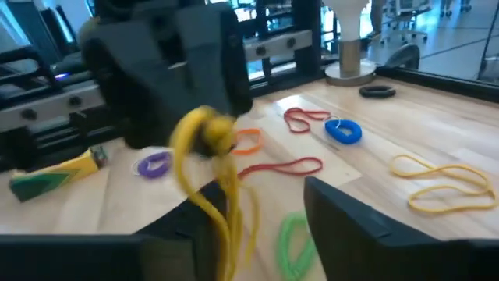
the yellow-and-green crayon box at (33, 183) depth value: 12.8 inches
left or right the yellow-and-green crayon box at (33, 183): Left
